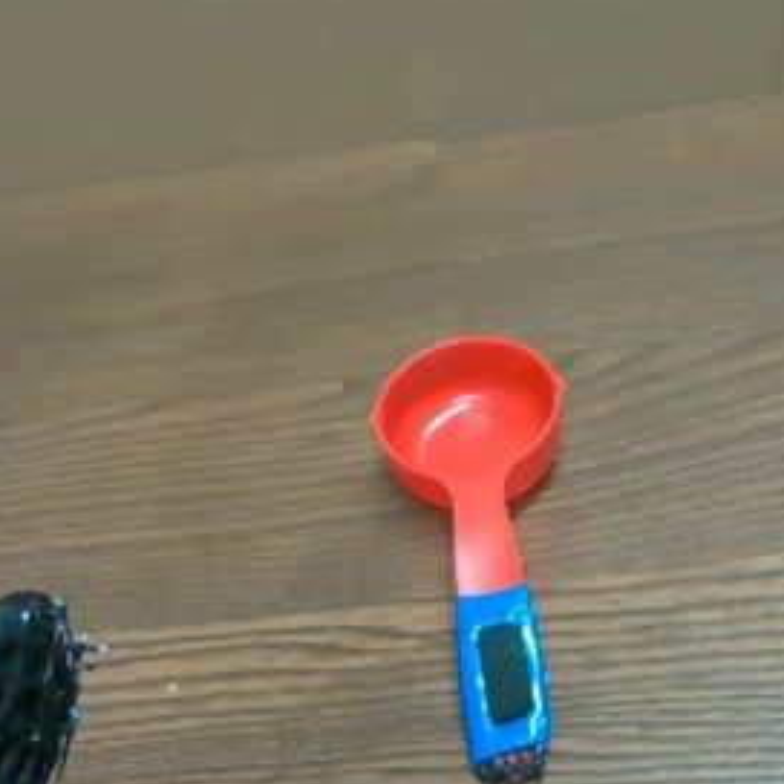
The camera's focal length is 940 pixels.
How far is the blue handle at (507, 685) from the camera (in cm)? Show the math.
Physical size ≈ 2.3 cm
Edge pixels: (461, 692), (547, 681)
Size in the image = √((547 − 461)² + (692 − 681)²) = 87 px
Depth = focal length × physical size / size in the image = 940 × 2.3 / 87 = 24.9 cm
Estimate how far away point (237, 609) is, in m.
0.298
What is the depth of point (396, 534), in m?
0.316
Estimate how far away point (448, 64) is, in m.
0.572
